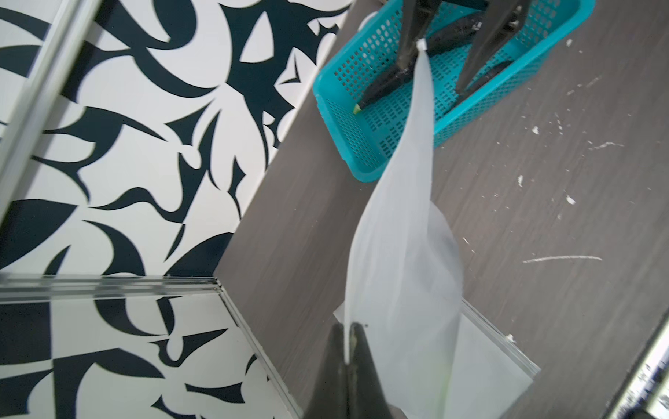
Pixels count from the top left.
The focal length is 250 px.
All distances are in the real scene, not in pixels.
[request] Give an estimate of the distance between the point at [72, 127] and the point at [634, 329].
[reply] Measured in 3D, the distance from the point at [72, 127] to the point at [634, 329] is 81.9 cm.
[request] the depth at the point at [634, 329]?
[reply] The point at [634, 329] appears at a camera distance of 26.5 cm.
[request] Am I right that the point at [168, 387] is closer to the camera than the point at [593, 159], or not?
[reply] nope
